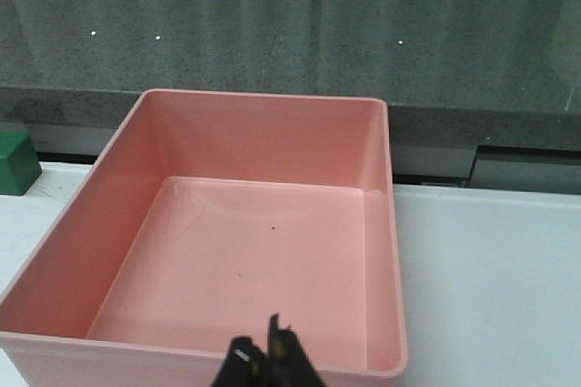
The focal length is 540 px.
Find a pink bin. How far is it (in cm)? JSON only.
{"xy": [183, 362], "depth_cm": 29.9}
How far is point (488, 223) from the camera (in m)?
0.532
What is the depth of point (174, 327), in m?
0.437
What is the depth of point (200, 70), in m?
0.597
